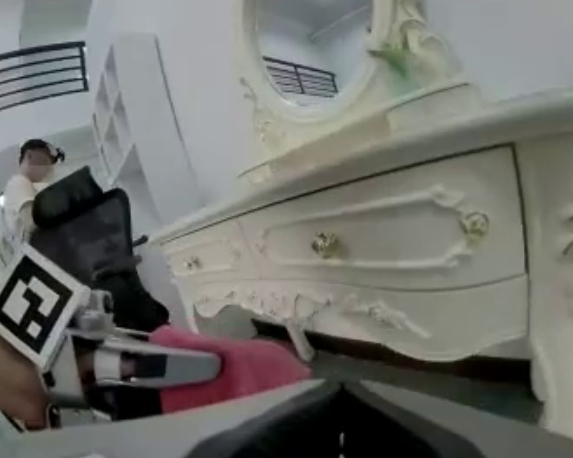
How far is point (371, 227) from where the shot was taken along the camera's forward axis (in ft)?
0.845

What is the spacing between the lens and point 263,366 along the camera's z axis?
249 mm

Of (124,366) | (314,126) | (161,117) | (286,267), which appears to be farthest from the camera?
(161,117)

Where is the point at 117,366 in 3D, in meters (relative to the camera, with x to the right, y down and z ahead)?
(-0.136, 0.103, 0.180)

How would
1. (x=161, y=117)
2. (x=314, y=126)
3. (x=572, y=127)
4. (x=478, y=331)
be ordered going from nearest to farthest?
(x=572, y=127) → (x=478, y=331) → (x=314, y=126) → (x=161, y=117)

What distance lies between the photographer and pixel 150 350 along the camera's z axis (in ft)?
0.639

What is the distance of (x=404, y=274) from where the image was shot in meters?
0.245

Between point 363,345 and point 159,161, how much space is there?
1.372 metres

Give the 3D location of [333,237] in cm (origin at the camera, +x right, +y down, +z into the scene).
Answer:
(5.4, 1.0, 29.8)

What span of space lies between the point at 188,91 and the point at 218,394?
1.430 meters

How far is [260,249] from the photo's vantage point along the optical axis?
44.6 centimetres

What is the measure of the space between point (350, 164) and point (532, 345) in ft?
0.887

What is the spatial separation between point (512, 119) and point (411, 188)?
102mm

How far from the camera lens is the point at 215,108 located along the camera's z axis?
1164 millimetres

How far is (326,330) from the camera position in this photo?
111.4 centimetres

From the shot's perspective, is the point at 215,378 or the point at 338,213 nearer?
the point at 215,378

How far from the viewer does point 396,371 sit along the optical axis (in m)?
0.848

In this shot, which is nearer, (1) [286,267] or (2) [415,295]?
(2) [415,295]

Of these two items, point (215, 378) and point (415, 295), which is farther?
point (415, 295)

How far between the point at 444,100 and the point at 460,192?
324mm

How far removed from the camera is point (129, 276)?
79.4 cm

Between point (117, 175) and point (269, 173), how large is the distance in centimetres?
154.2

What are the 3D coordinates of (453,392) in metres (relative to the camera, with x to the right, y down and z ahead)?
(0.522, 0.537, 0.641)
